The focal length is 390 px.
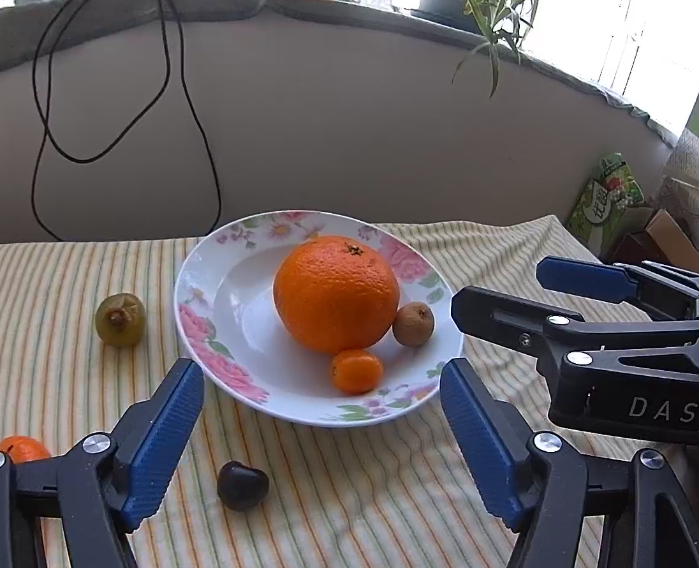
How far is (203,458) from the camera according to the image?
174 mm

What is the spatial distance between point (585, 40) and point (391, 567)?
2032mm

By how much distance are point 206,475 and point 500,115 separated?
60.4 centimetres

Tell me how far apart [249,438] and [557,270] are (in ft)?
0.61

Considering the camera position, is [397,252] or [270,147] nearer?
[397,252]

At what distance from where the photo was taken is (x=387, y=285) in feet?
0.72

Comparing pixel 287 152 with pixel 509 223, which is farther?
pixel 509 223

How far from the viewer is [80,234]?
42.8 centimetres

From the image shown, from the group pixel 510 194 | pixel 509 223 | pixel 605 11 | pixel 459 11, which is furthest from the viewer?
pixel 605 11

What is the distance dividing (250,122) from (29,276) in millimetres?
308

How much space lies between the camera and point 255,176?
19.02 inches

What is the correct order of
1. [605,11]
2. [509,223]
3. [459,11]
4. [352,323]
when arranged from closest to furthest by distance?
[352,323], [459,11], [509,223], [605,11]

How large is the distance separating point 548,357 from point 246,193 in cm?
45.9

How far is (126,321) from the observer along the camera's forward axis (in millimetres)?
195

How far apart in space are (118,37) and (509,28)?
0.42 m

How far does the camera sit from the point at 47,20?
24.5 centimetres

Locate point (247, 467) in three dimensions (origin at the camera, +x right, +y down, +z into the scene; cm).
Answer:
(-4.5, 8.5, 16.2)

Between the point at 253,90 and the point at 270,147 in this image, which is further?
the point at 270,147

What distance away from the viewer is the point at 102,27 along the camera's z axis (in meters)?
0.28

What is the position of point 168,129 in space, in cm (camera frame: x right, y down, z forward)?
(-20.9, -17.8, 39.4)

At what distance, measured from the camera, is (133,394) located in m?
0.19

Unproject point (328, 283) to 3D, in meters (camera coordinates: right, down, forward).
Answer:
(-0.011, 0.000, 0.204)

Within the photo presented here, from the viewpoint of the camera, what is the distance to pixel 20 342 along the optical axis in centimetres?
18.1
